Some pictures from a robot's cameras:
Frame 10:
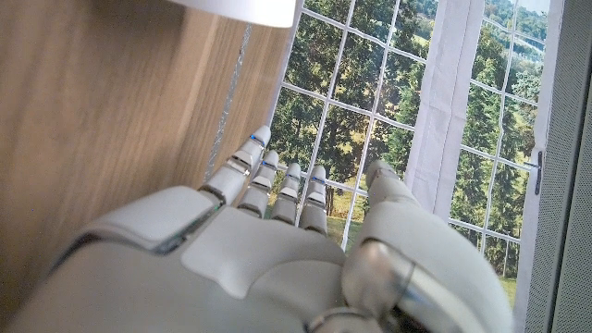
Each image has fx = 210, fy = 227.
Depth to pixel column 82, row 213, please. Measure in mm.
117 mm.
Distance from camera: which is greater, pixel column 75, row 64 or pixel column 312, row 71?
Pixel column 312, row 71.
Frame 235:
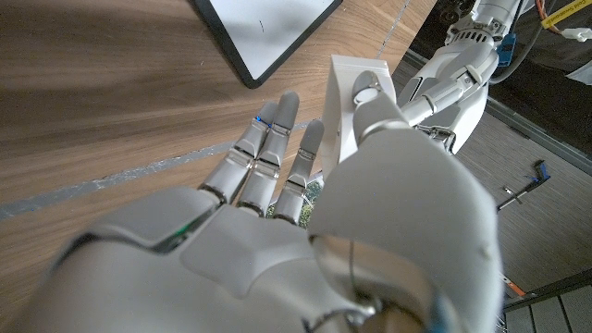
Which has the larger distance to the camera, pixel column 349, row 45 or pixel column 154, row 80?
Pixel column 349, row 45.
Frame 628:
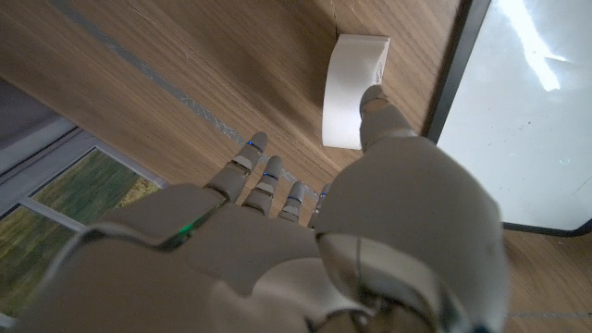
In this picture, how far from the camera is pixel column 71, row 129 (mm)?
412 mm.
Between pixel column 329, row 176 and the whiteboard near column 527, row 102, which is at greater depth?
Pixel column 329, row 176.
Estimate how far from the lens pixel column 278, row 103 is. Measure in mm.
261 mm.
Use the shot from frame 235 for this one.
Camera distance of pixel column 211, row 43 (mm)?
233 mm.
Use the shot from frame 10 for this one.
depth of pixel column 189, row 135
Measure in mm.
201 mm.
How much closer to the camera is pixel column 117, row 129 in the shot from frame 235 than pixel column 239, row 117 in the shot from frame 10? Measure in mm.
106 mm.
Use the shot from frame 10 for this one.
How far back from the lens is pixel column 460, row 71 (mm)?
600 mm.
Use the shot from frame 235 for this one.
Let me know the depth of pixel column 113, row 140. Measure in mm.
221 mm.
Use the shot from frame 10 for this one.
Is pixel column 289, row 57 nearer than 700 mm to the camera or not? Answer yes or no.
Yes.
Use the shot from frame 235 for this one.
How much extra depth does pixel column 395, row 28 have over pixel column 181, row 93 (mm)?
297 mm.
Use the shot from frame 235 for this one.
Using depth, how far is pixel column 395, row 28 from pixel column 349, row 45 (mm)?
210 mm.
